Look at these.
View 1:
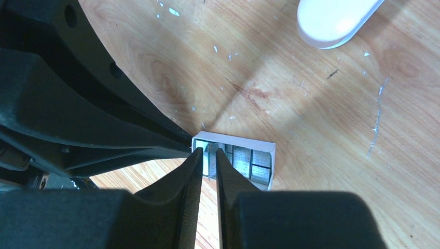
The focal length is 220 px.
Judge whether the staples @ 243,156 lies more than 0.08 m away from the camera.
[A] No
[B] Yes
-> [B]
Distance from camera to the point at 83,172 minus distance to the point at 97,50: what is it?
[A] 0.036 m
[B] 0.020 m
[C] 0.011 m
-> [A]
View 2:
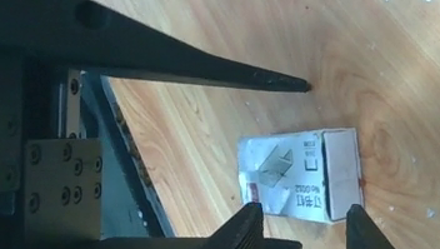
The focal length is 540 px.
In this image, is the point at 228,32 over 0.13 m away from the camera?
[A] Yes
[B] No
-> [A]
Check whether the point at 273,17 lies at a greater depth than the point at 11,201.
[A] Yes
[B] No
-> [A]
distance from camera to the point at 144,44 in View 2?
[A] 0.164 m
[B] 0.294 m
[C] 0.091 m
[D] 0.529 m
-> [A]
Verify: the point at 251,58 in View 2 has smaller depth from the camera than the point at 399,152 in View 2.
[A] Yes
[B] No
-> [B]
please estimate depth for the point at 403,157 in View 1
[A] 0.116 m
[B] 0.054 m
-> [A]
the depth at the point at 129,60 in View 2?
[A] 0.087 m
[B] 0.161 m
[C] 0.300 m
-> [B]
